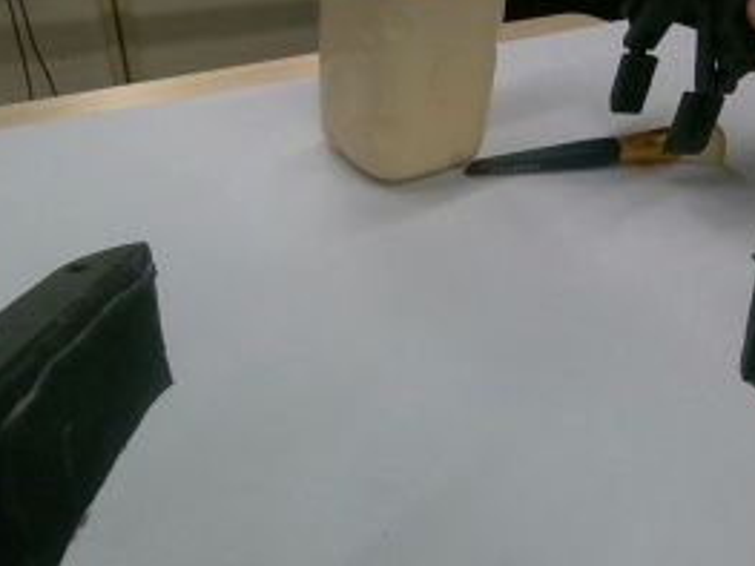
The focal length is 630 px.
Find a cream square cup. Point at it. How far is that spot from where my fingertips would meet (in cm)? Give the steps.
Where the fingertips would meet: pixel (444, 264), depth ≈ 11.4 cm
Cream square cup: pixel (406, 38), depth ≈ 30.3 cm
Forward = object depth - fingertip depth = 30.3 - 11.4 = 18.9 cm
Right of the fingertips ≈ -0.3 cm
Down from the fingertips ≈ -9.7 cm
Distance = sqrt(forward^2 + right^2 + down^2) = sqrt(18.9^2 + (-0.3)^2 + (-9.7)^2) = 21.2 cm
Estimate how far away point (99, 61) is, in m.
1.413
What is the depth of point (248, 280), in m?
0.279
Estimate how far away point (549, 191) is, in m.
0.360
